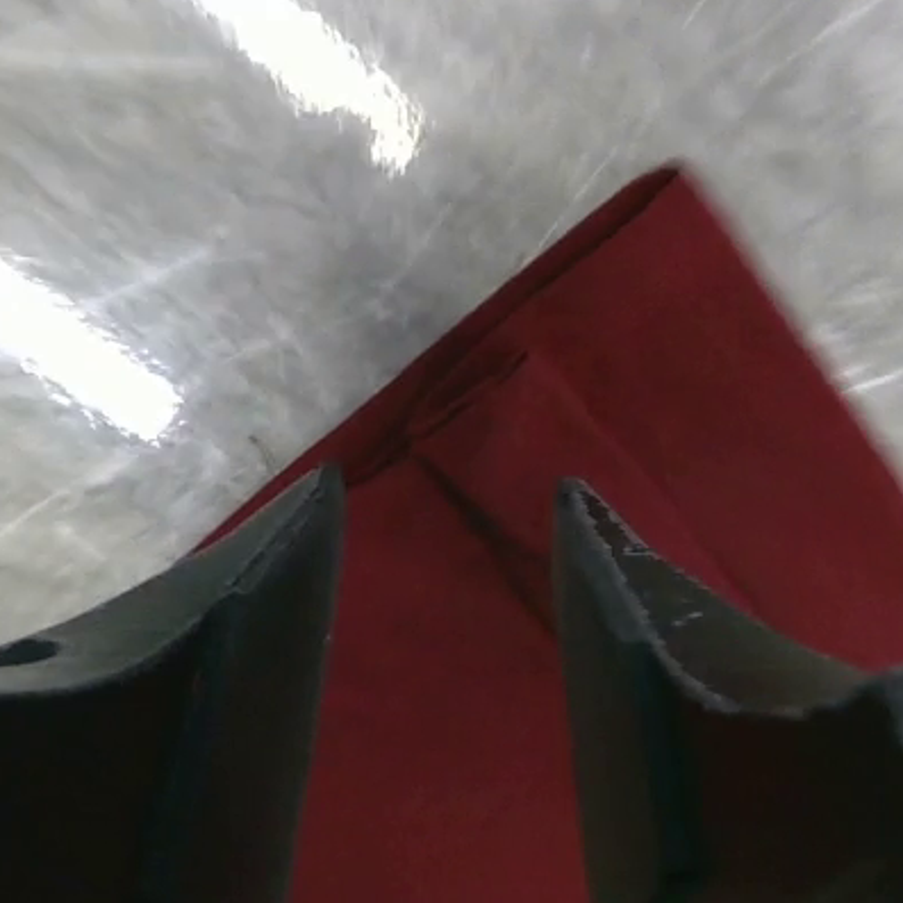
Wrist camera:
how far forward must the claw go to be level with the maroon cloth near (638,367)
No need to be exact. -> 7 cm
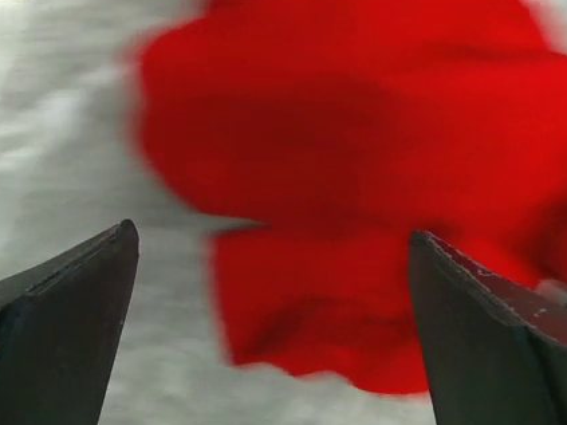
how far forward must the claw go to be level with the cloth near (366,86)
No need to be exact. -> 10 cm
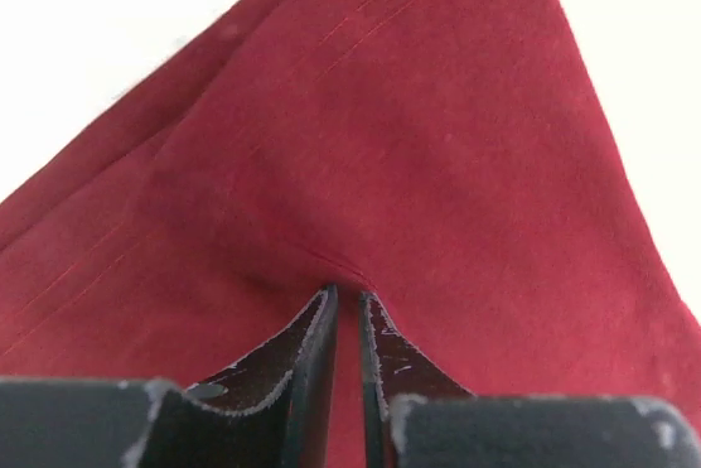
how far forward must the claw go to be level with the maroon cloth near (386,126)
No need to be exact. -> 4 cm
